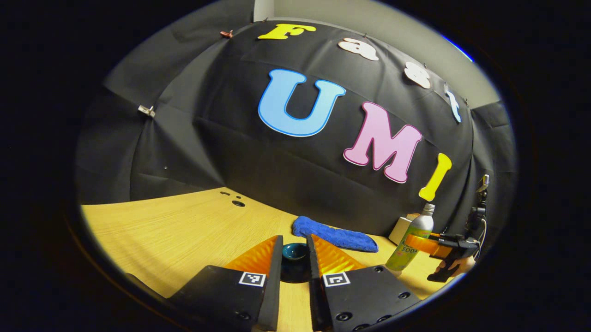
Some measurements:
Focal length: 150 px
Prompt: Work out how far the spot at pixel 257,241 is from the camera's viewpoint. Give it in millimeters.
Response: approximately 315 millimeters

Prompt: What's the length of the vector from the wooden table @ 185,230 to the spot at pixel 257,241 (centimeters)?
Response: approximately 17.4 centimeters

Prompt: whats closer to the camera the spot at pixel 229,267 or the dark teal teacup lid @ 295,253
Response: the spot at pixel 229,267

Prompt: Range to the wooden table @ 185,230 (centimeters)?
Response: approximately 21.8 centimeters

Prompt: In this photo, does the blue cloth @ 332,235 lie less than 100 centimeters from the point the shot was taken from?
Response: yes

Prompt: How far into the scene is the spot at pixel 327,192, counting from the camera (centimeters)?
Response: approximately 58.7 centimeters

